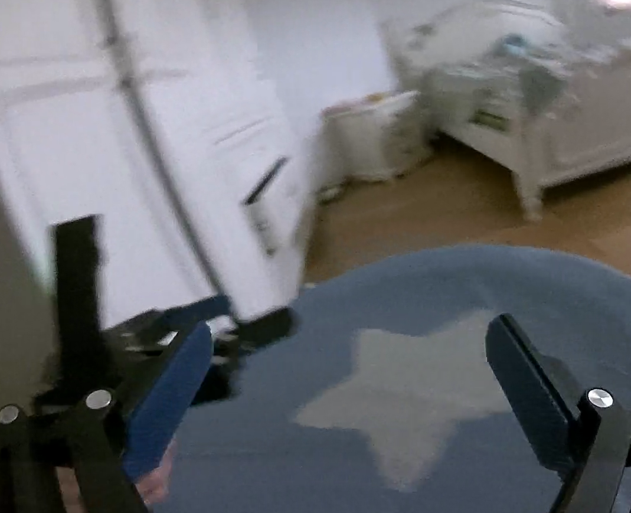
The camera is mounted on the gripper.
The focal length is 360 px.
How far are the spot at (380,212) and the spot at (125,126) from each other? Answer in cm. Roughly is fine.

About 169 cm

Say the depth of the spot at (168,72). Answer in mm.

About 862 mm

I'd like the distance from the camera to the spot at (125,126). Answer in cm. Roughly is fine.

About 69 cm

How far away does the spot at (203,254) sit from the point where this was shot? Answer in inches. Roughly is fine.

About 35 in

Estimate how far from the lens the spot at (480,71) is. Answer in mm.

About 1904 mm

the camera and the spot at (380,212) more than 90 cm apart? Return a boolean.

True

